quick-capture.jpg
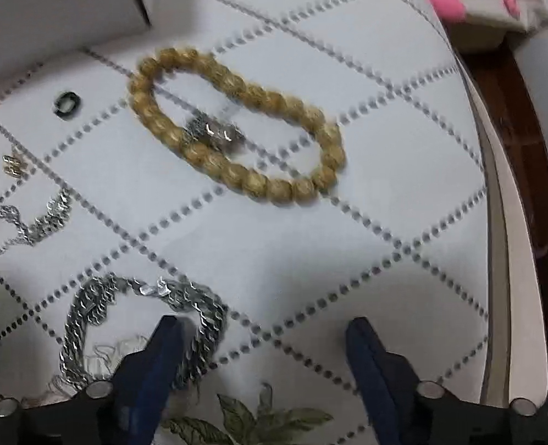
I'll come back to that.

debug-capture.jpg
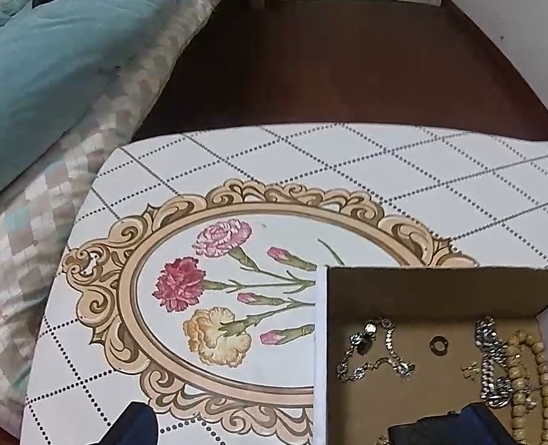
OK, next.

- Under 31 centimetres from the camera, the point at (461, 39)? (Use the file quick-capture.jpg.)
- no
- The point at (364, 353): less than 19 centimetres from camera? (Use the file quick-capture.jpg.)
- yes
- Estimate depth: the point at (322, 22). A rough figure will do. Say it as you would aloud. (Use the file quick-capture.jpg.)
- fourteen centimetres
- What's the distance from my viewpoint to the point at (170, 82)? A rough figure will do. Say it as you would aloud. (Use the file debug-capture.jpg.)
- one hundred thirty-six centimetres
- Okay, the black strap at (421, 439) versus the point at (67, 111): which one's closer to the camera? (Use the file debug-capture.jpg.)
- the black strap at (421, 439)
